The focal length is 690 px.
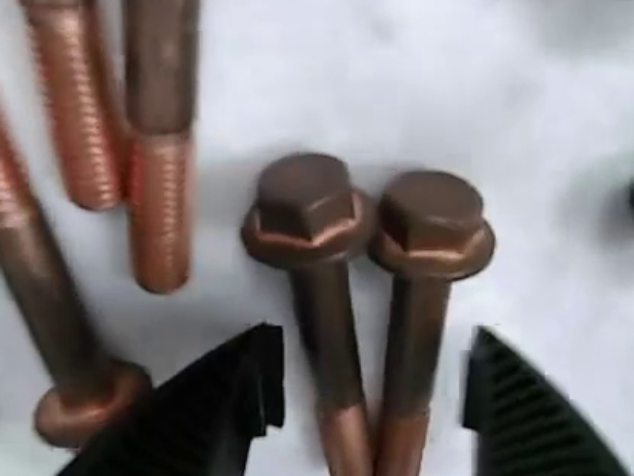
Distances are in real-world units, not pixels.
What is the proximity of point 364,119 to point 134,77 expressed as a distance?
1.46 inches

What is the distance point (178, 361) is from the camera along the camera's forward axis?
0.138 meters

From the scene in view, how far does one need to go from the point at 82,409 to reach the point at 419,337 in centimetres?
6.3

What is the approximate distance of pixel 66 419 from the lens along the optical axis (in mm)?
127

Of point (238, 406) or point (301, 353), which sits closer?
point (238, 406)

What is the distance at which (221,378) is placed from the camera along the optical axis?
0.374ft

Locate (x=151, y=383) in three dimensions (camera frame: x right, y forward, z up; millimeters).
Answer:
(-33, 139, -29)

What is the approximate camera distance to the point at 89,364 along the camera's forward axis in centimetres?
12.5

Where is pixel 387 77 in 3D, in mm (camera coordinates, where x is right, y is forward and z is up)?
(11, 111, 26)

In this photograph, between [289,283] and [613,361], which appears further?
[613,361]

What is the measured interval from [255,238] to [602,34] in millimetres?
64

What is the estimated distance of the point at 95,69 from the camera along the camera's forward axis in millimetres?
101

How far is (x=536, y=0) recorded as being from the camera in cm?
10.7

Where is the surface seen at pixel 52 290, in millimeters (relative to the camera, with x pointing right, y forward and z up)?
(-44, 116, -9)

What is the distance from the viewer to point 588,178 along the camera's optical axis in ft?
0.404

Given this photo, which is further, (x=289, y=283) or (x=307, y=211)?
(x=289, y=283)

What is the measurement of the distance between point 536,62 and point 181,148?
58 mm

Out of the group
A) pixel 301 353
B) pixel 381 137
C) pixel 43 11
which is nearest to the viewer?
pixel 43 11

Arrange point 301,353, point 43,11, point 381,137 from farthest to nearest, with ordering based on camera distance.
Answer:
1. point 301,353
2. point 381,137
3. point 43,11

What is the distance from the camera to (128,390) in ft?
0.432

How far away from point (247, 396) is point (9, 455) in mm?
64

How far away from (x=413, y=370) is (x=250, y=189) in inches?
1.83

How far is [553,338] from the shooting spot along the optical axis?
0.465 ft
